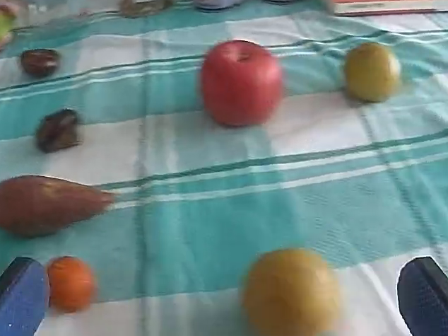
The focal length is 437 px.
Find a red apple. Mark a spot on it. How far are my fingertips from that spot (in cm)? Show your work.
Where the fingertips would meet: pixel (224, 258), depth ≈ 12.9 cm
Red apple: pixel (241, 83), depth ≈ 31.8 cm
Ahead = object depth − fingertip depth = 31.8 − 12.9 = 18.9 cm
Right of the fingertips ≈ 1.4 cm
Down from the fingertips ≈ -7.6 cm
Straight-line distance = √(ahead² + right² + down²) = √(18.9² + 1.4² + (-7.6)²) = 20.4 cm
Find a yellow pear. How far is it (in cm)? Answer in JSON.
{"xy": [290, 306], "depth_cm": 18.3}
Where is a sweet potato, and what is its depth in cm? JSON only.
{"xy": [45, 205], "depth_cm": 25.1}
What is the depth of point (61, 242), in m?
0.261
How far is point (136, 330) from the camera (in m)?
0.210
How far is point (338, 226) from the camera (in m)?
0.255
